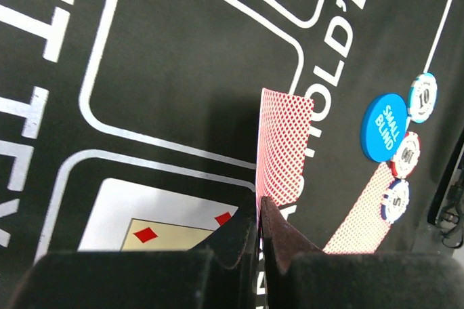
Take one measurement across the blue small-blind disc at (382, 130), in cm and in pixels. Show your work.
Actual size ≈ 5.0 cm
Edges: (374, 161), (393, 93)
Size in the image = √((393 - 374)² + (161 - 93)²) = 71 px
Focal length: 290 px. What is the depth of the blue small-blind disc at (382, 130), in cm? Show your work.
Depth = focal length · actual size / size in the image = 290 · 5.0 / 71 = 20.4 cm
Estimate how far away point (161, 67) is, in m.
0.12
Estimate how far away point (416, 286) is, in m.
0.03
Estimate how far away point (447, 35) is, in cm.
23.9
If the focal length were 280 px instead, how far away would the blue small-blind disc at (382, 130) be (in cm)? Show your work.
Depth = focal length · actual size / size in the image = 280 · 5.0 / 71 = 19.7 cm
